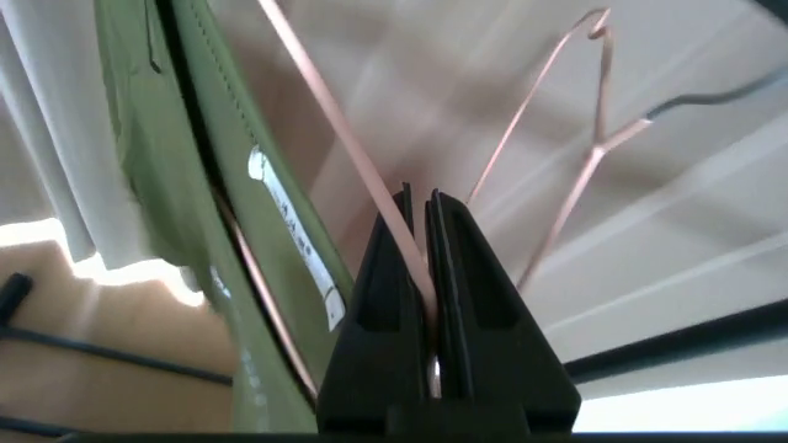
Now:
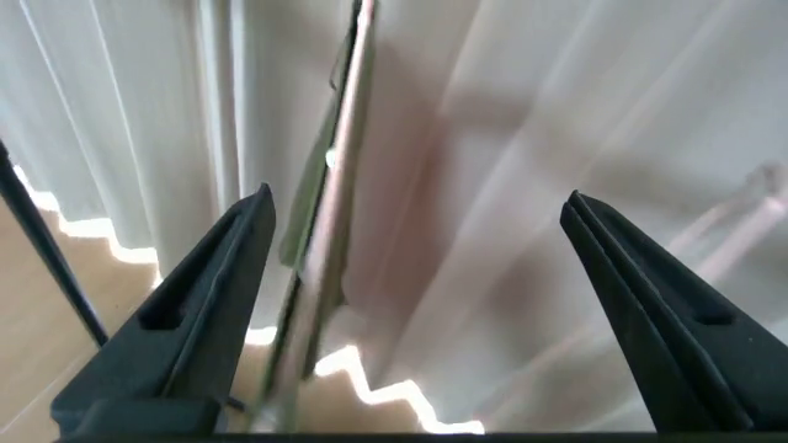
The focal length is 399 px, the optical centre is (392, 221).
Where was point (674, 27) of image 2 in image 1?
out of view
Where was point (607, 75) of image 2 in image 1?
out of view
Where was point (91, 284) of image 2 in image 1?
out of view
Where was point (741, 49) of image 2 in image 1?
out of view
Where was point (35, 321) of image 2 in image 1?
out of view
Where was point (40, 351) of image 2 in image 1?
out of view
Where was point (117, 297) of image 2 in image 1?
out of view
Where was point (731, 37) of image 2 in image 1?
out of view
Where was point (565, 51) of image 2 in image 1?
out of view
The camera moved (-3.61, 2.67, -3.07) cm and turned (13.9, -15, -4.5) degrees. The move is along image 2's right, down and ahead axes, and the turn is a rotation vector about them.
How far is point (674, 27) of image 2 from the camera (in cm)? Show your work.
Same point in image 1: out of view, so can't triangulate
Estimated depth ≈ 30.3 cm
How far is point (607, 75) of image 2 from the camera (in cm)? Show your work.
Same point in image 1: out of view, so can't triangulate
Estimated depth ≈ 34.2 cm
